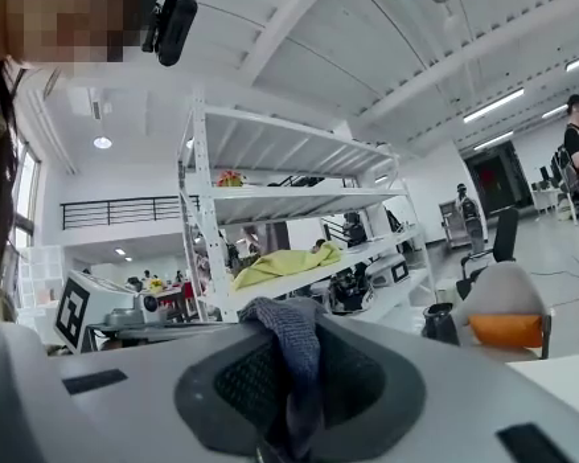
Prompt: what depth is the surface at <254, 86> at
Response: 1.64m

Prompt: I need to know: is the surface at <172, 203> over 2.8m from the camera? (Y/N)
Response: Y

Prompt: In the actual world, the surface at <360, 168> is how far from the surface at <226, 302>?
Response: 2.03m

